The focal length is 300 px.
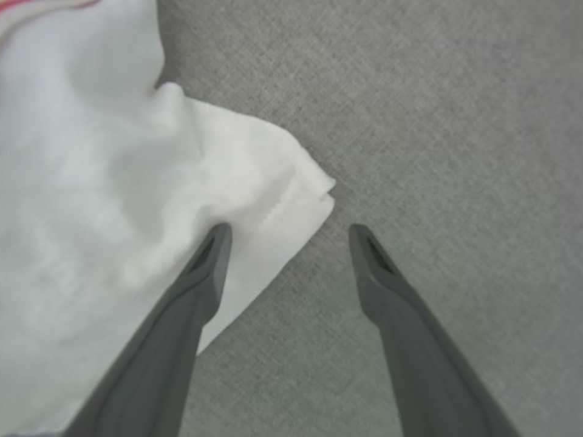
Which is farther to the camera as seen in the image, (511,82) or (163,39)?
(511,82)

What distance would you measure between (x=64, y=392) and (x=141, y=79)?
0.11 m

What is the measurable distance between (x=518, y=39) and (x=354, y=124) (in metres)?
0.09

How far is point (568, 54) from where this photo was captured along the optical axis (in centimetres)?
13.0

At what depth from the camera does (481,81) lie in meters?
0.12

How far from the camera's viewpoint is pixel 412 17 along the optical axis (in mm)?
113

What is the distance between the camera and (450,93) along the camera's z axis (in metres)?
0.12

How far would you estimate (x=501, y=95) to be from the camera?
0.404 ft

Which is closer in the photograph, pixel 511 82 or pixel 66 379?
pixel 66 379

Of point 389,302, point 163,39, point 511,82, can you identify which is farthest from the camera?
point 511,82

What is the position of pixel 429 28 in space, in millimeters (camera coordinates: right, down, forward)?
(54, -75, 115)

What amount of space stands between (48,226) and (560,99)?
211 millimetres

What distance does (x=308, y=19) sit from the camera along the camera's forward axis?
106 millimetres

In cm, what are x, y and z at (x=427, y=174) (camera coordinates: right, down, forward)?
(5.4, -1.8, 11.9)

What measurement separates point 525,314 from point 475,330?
0.03 meters

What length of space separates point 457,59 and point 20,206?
0.17m

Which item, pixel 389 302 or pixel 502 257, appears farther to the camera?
pixel 502 257

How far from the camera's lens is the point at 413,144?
117 millimetres

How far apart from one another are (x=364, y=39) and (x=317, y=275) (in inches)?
3.60

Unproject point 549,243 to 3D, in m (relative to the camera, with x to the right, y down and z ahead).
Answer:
(0.118, 0.011, 0.134)

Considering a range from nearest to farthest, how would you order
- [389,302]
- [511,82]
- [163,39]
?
[389,302]
[163,39]
[511,82]

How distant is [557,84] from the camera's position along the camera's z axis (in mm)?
129

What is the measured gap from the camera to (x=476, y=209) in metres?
0.12
